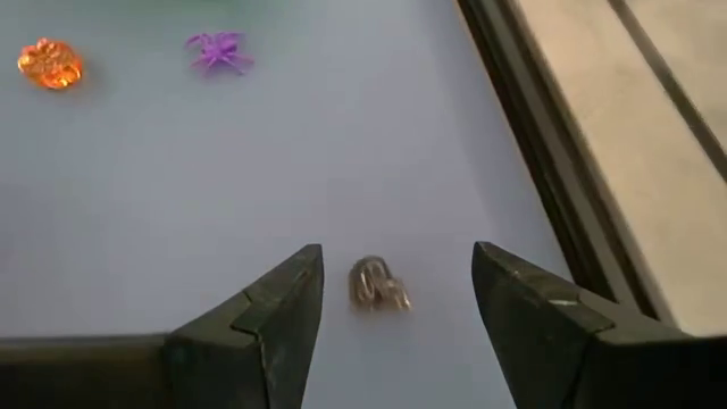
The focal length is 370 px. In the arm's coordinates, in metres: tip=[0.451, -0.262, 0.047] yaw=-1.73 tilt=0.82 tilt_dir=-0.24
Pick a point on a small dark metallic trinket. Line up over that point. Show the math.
Small dark metallic trinket: pixel (378, 283)
Spot straight below the gripper: (378, 298)
Offset right in the picture ≈ 0.000 m
Offset up in the picture ≈ 0.006 m
Picture right, in the arm's axes = (cos(yaw), sin(yaw)) = (cos(-1.73), sin(-1.73)) = (-0.159, -0.987)
Picture up, in the arm's axes = (-sin(yaw), cos(yaw)) = (0.987, -0.159)
Move = offset right × picture right + offset up × picture up = 0.000 × (-0.159, -0.987) + 0.006 × (0.987, -0.159) = (0.006, -0.001) m
New position = tip + move = (0.451, -0.262) + (0.006, -0.001) = (0.457, -0.263) m
Length of the move = √(0.006² + (-0.001)²) = 0.006 m
Lined up before the move (within 0.02 m)? 0.006 < 0.02, so yes
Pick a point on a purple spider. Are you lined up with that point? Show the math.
Purple spider: pixel (219, 50)
Spot straight below the gripper: (378, 298)
Offset right in the picture ≈ -0.083 m
Offset up in the picture ≈ 0.126 m
Picture right, in the arm's axes = (cos(yaw), sin(yaw)) = (cos(-1.73), sin(-1.73)) = (-0.159, -0.987)
Picture up, in the arm's axes = (-sin(yaw), cos(yaw)) = (0.987, -0.159)
Move = offset right × picture right + offset up × picture up = -0.083 × (-0.159, -0.987) + 0.126 × (0.987, -0.159) = (0.138, 0.062) m
New position = tip + move = (0.451, -0.262) + (0.138, 0.062) = (0.589, -0.200) m
Length of the move = √(0.138² + 0.062²) = 0.151 m
Lined up (within 0.02 m)? 0.151 ≥ 0.02, so no
